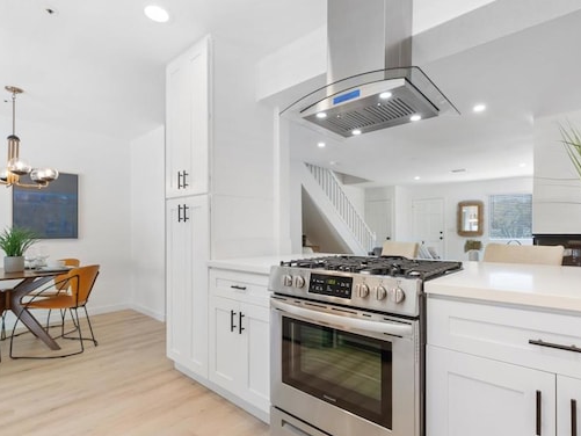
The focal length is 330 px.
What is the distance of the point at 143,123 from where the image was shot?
408 cm

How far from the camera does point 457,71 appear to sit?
8.60 feet

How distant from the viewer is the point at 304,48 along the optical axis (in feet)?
7.65

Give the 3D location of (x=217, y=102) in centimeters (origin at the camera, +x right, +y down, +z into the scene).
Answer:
(-51, -81, 242)

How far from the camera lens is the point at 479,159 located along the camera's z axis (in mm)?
5712

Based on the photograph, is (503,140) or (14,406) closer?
(14,406)

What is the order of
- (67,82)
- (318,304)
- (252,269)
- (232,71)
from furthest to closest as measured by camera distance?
1. (67,82)
2. (232,71)
3. (252,269)
4. (318,304)

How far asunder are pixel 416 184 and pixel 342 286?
28.4 feet

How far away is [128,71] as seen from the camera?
9.46 ft

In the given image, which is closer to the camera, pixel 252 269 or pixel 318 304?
pixel 318 304

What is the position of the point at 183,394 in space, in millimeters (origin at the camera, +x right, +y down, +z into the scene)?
(-717, 1205, 2262)

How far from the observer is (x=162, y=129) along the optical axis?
4229 mm

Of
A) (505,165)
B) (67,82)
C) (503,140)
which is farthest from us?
(505,165)

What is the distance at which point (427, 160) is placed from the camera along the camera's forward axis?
19.2 feet

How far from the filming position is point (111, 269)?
15.0 ft

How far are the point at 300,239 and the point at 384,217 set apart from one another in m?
4.66

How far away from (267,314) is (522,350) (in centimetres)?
119

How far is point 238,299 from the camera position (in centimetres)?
203

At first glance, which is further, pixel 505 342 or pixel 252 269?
pixel 252 269

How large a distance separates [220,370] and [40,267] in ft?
7.57

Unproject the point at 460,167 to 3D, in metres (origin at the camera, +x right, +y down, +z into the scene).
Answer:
(3.42, -1.00, 6.46)

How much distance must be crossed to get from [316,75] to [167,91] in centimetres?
130

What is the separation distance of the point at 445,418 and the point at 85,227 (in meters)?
4.53
